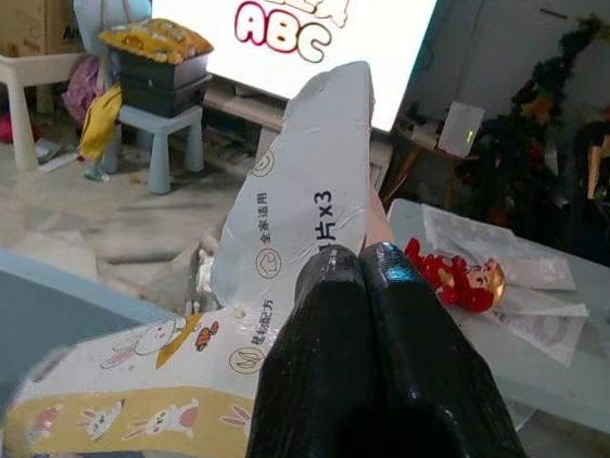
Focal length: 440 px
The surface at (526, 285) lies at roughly 903 millimetres from the camera.
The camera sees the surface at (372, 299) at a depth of 74 millimetres.
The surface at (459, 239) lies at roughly 992 millimetres from the camera.
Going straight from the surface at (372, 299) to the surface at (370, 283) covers 6 millimetres.
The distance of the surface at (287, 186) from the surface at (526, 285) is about 904 millimetres.
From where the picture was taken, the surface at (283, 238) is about 138 millimetres away.
